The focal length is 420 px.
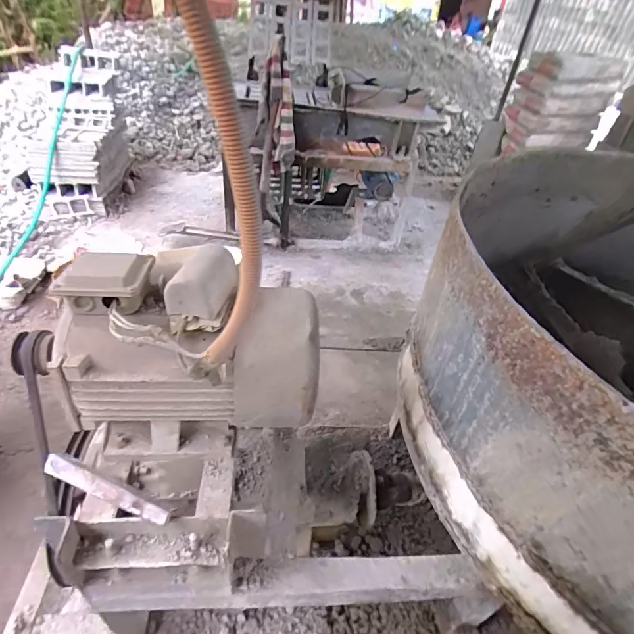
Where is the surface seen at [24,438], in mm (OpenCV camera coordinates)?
(-1058, 438, 1503)

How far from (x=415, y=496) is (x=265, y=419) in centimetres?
60.3

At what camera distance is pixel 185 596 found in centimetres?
70.8

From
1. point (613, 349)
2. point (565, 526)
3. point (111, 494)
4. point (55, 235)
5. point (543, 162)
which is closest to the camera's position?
point (565, 526)

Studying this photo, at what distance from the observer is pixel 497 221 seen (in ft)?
4.501

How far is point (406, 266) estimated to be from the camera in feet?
8.189

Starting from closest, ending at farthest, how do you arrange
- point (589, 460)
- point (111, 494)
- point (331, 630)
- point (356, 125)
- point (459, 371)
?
point (589, 460)
point (111, 494)
point (459, 371)
point (331, 630)
point (356, 125)

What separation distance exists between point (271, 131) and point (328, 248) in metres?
0.767

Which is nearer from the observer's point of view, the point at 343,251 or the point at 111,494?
the point at 111,494

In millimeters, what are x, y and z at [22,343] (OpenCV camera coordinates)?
(-501, 45, 707)

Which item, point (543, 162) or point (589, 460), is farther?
point (543, 162)

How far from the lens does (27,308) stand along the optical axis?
189.6 cm

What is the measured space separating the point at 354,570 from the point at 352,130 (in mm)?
2121

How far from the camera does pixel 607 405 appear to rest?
1.627 ft

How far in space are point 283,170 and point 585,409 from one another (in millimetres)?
2094

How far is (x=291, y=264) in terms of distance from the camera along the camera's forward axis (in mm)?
2559

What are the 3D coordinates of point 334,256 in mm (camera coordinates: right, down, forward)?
(109, -381, 2611)

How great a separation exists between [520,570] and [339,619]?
2.086 feet

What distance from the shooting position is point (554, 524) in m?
0.606

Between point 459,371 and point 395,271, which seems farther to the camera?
point 395,271

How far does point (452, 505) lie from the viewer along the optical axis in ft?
2.666

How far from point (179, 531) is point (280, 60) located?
1959 millimetres

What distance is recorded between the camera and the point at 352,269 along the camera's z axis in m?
2.574
